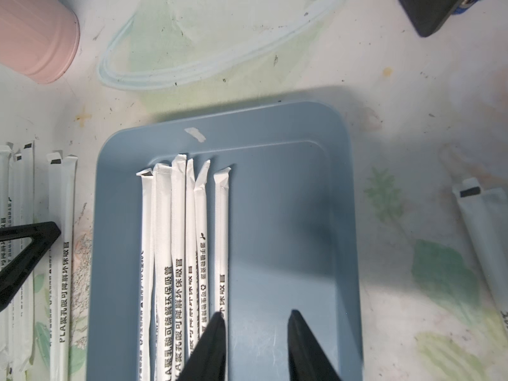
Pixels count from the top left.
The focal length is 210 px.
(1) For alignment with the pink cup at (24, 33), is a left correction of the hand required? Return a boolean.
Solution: True
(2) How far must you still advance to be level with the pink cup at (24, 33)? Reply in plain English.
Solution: The gripper's remaining advance to be level with the pink cup at (24, 33) is 191 mm.
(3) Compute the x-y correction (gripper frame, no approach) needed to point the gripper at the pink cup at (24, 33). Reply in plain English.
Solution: In the gripper's frame, pointing the fingers straight at the pink cup at (24, 33) calls for a shift of 224 mm to the left and 128 mm up.
